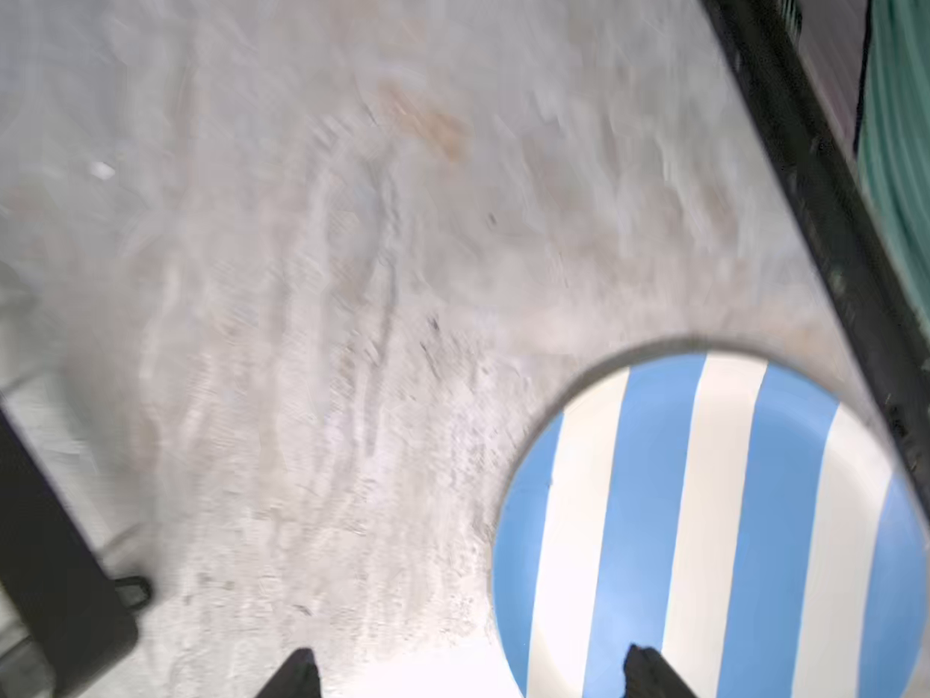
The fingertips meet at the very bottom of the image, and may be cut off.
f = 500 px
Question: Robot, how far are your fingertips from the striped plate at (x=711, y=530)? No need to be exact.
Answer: 200 millimetres

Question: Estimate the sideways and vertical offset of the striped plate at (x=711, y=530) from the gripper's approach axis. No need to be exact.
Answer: 122 millimetres to the right / 83 millimetres down

